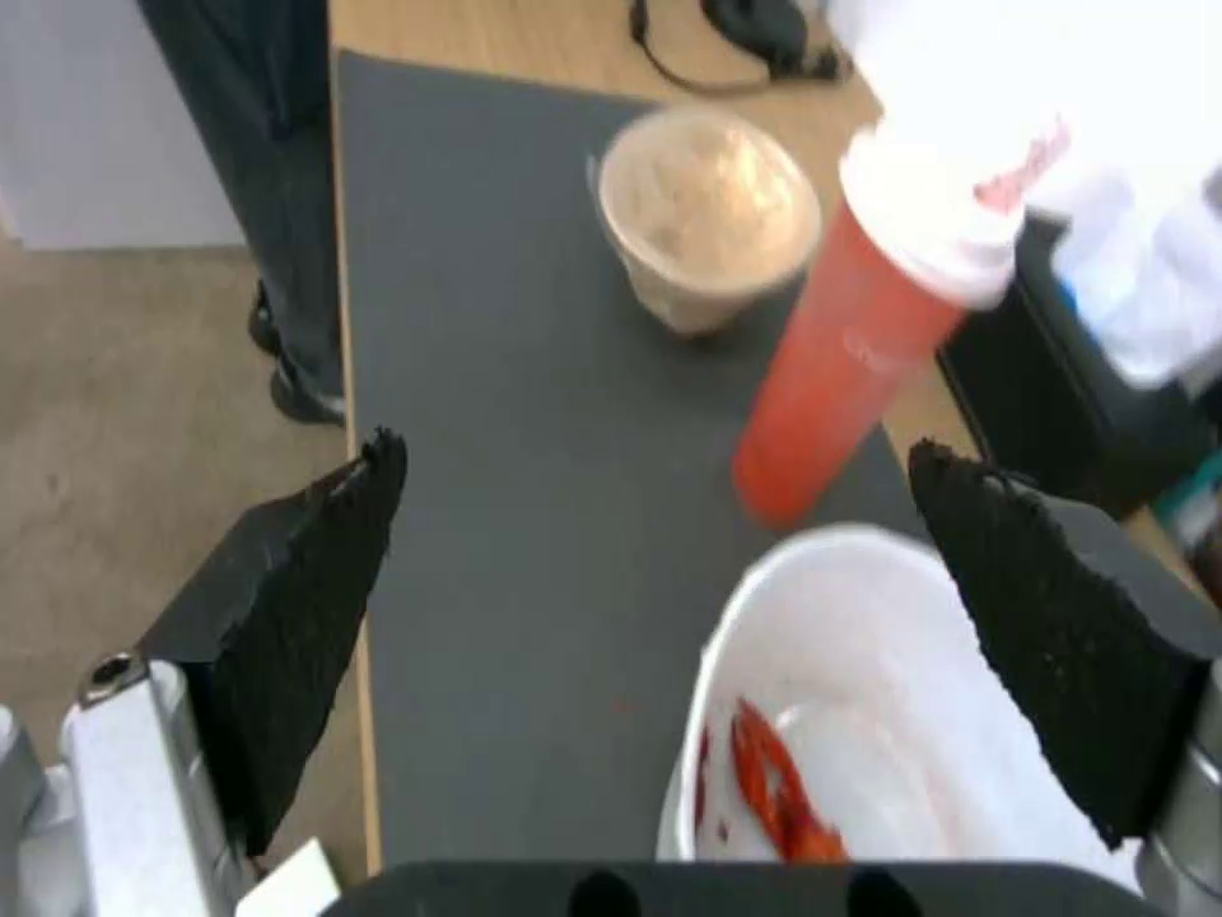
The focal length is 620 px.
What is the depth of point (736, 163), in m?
0.527
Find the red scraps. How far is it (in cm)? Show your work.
Pixel: (778, 796)
Opposite edges: (748, 805), (799, 775)
Apparent size = √((799 − 748)² + (805 − 775)²) = 59 px
Actual size ≈ 3.0 cm
Distance = focal length × actual size ÷ apparent size = 620 × 3.0 ÷ 59 = 31.5 cm
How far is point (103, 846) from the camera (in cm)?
5.6
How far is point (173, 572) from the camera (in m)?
1.010
